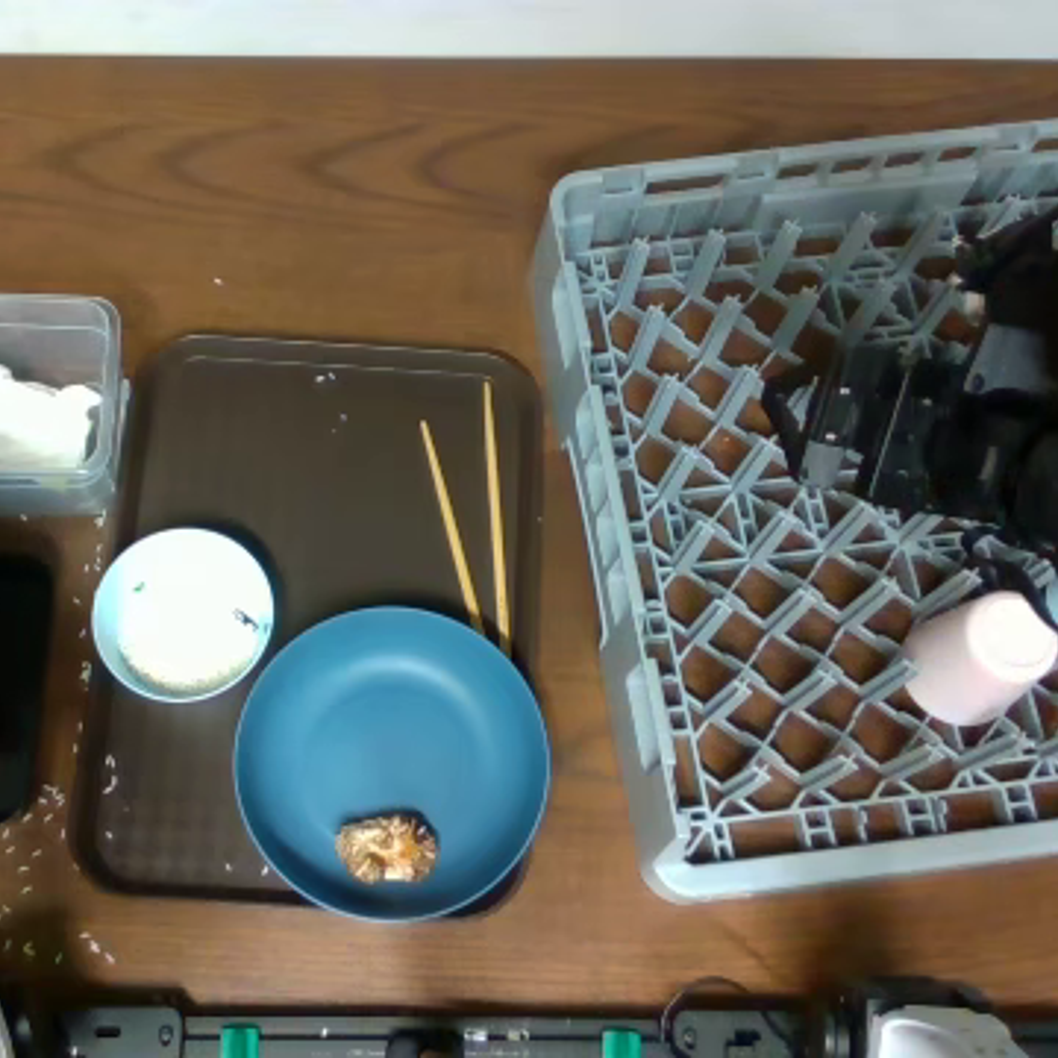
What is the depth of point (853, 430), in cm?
60.6
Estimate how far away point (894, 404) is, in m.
0.585
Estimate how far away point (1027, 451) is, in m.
0.553
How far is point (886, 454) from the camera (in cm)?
59.0
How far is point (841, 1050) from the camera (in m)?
0.701
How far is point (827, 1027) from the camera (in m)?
0.707
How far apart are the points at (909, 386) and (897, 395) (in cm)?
0.6
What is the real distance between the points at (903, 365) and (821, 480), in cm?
6.4
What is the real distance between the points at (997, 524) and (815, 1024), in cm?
31.0
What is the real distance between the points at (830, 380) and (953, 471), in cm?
6.5
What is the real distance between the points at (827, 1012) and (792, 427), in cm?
31.7
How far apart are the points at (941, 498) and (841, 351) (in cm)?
7.9
